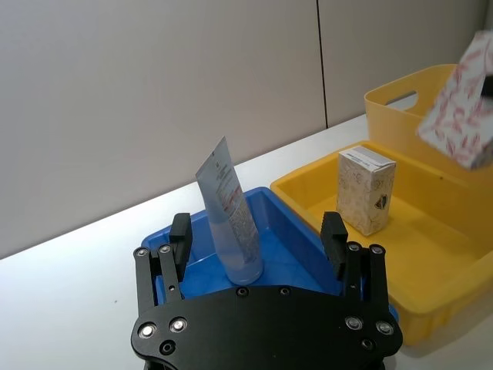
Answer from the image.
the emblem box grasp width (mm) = 64
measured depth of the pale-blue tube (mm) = 267
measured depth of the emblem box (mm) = 344
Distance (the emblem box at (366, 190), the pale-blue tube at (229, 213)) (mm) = 171
